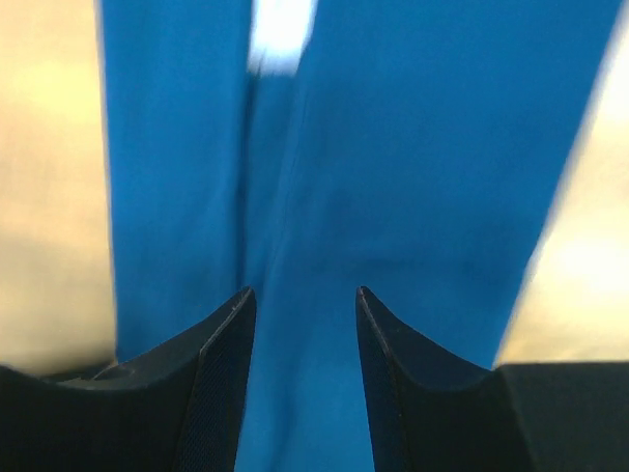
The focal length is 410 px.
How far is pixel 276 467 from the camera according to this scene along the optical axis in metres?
0.24

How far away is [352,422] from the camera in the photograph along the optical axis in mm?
223

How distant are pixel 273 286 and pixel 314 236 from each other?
1.42 inches

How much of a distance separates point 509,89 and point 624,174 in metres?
0.05

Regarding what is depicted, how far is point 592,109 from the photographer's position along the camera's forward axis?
146 millimetres

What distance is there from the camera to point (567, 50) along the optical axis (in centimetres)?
14.2

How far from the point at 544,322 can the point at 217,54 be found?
0.619ft

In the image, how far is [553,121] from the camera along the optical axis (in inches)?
5.92

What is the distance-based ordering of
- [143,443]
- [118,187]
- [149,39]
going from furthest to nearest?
[118,187] > [149,39] > [143,443]

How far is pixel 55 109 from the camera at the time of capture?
235 millimetres

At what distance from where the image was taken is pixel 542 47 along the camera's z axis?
0.14m

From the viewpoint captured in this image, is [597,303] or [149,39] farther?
[149,39]

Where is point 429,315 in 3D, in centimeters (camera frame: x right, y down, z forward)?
(5.3, 3.7, 18.7)

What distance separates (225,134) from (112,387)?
0.15 m

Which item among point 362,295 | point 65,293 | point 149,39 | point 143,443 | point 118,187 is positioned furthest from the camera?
point 65,293

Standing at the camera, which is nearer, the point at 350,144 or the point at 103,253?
the point at 350,144

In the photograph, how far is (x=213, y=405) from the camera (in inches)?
3.63

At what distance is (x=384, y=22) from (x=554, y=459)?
165 millimetres

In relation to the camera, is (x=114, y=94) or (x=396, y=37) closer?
(x=396, y=37)

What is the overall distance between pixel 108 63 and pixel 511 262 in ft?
0.71

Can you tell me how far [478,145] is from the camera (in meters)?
0.16

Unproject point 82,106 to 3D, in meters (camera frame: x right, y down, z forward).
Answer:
(-0.129, -0.072, 0.227)

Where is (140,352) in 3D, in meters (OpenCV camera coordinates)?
(-0.112, 0.075, 0.262)
